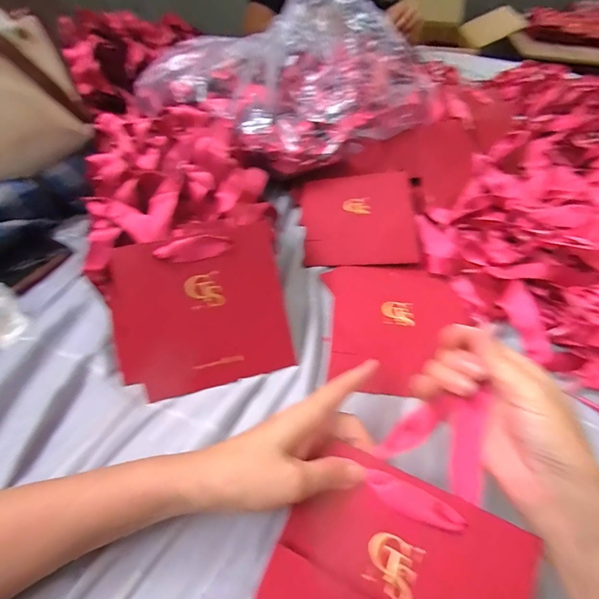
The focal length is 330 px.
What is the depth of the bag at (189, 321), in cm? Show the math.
Edges: (113, 328), (282, 297)
Actual size ≈ 15.8 cm
Size in pixels = √((282 - 113)² + (328 - 297)²) = 172 px
Depth = focal length × actual size / size in pixels = 330 × 15.8 / 172 = 30.3 cm
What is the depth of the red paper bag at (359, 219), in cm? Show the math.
Edges: (300, 222), (415, 222)
Actual size ≈ 14.9 cm
Size in pixels = 415 - 300 = 115 px
Depth = focal length × actual size / size in pixels = 330 × 14.9 / 115 = 42.8 cm
